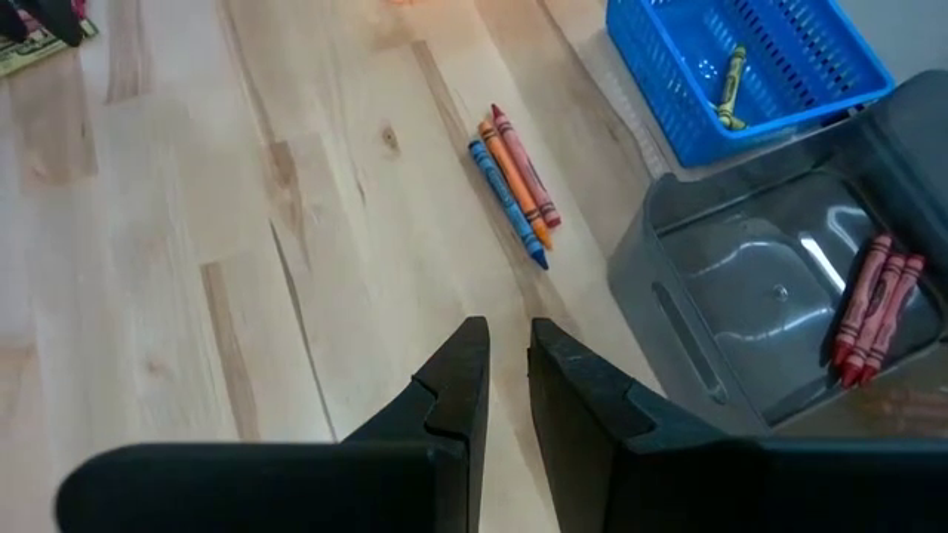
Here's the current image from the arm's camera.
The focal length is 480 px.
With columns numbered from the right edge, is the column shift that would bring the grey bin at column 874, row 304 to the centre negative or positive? Positive.
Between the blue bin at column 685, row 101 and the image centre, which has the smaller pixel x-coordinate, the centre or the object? The centre.
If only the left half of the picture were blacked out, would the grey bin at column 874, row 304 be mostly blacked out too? No.
